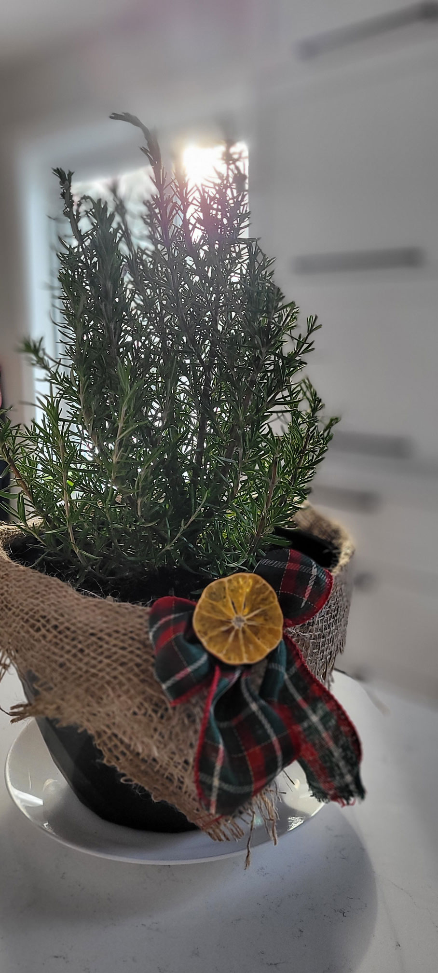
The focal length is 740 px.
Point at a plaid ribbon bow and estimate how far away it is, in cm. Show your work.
Location: (266, 711)
Edge pixels: (260, 562), (320, 799)
Apparent size = √((320 - 260)² + (799 - 562)²) = 244 px
Actual size ≈ 12.3 cm
Distance from the camera = focal length · actual size / apparent size = 740 · 12.3 / 244 = 37.3 cm
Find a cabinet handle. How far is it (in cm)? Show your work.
Location: (359, 260)
Edge pixels: (292, 265), (424, 256)
Apparent size = √((424 - 292)² + (265 - 256)²) = 132 px
Actual size ≈ 16.8 cm
Distance from the camera = focal length · actual size / apparent size = 740 · 16.8 / 132 = 94.2 cm
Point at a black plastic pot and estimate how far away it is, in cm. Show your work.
Location: (104, 776)
Edge pixels: (84, 803), (320, 540)
Apparent size = √((320 - 84)² + (803 - 540)²) = 353 px
Actual size ≈ 21.6 cm
Distance from the camera = focal length · actual size / apparent size = 740 · 21.6 / 353 = 45.3 cm
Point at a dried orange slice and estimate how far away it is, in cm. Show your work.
Location: (239, 619)
Edge pixels: (230, 575), (247, 663)
Apparent size = √((247 - 230)² + (663 - 575)²) = 90 px
Actual size ≈ 4.6 cm
Distance from the camera = focal length · actual size / apparent size = 740 · 4.6 / 90 = 37.8 cm
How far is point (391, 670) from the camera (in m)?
0.991
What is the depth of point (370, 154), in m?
0.924
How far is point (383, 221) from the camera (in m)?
0.910
